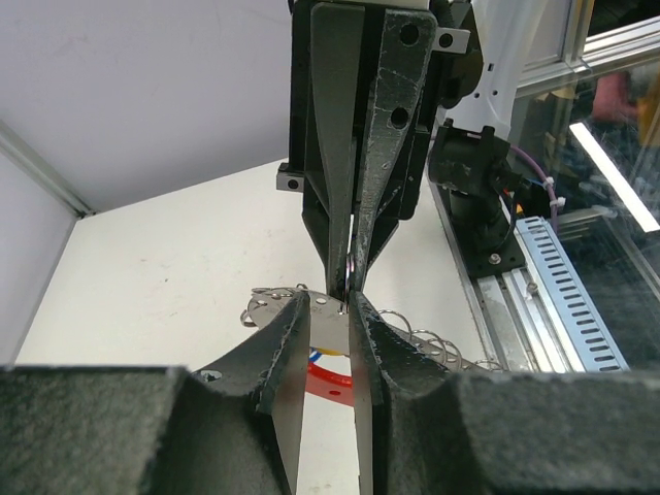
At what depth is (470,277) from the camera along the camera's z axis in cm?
50.4

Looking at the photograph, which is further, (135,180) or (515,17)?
(135,180)

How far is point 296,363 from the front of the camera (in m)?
0.11

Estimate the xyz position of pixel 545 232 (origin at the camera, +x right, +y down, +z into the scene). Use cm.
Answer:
(27.3, -2.4, 51.1)

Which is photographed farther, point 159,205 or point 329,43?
point 159,205

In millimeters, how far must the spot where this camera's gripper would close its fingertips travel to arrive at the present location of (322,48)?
102

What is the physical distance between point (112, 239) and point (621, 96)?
0.90 m

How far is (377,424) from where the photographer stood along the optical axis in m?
0.07

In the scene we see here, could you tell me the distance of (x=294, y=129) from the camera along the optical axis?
207 mm

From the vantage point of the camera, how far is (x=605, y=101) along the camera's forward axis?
24.30 inches

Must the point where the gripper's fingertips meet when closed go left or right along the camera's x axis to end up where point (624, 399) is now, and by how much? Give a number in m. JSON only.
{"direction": "right", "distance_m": 0.024}

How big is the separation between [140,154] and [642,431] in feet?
2.93

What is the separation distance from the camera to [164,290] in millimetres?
643

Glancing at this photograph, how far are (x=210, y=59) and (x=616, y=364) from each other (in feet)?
2.31

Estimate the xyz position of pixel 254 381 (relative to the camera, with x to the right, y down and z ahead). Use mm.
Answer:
(-13, 23, 71)

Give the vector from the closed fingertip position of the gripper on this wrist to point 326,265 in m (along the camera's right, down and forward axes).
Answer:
(-0.002, -0.012, 0.029)

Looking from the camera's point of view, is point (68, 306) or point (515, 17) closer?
point (515, 17)

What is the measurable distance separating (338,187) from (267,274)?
448mm

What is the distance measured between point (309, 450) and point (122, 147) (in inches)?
26.35

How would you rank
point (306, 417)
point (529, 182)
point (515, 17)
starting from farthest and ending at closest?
point (529, 182) > point (306, 417) > point (515, 17)

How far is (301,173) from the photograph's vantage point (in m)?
0.22

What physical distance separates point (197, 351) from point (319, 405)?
19.8cm

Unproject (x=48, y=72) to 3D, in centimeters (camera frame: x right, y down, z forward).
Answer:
(-47.0, -29.9, 66.8)

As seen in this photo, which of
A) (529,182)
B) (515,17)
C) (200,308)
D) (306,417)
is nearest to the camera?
(515,17)

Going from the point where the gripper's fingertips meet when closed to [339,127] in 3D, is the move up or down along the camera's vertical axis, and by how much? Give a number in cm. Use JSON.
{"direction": "up", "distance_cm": 7.0}

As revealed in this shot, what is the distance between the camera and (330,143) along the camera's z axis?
6.65 inches

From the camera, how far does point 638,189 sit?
0.51 metres
